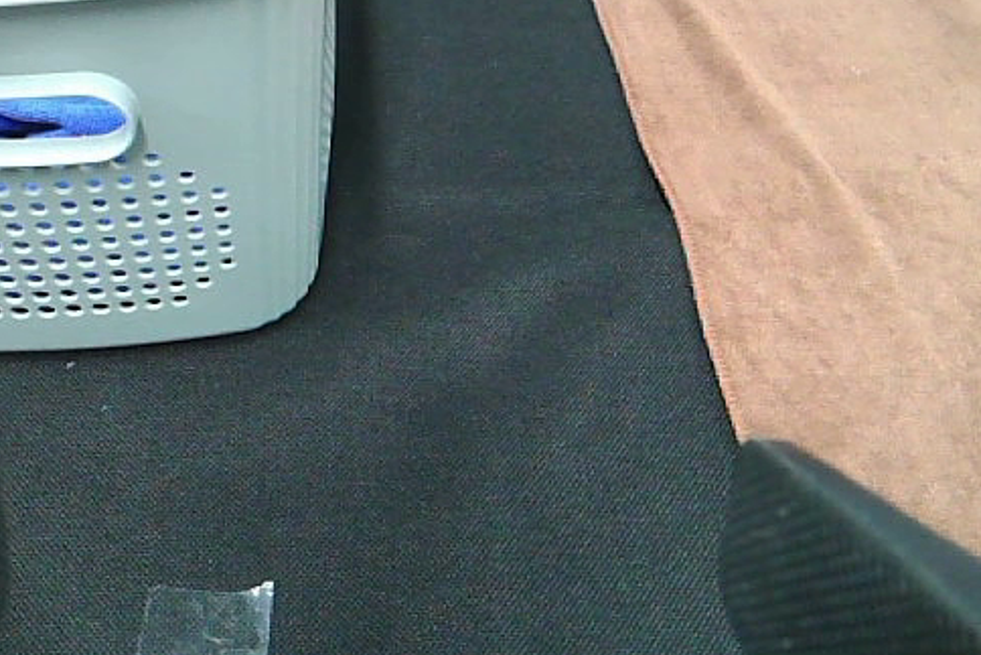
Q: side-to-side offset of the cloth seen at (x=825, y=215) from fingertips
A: 8.9 in right
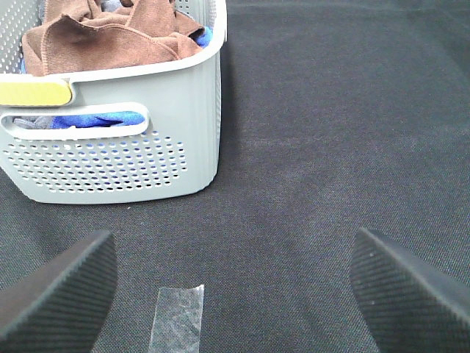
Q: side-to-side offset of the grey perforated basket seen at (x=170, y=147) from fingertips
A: 2.3 in left
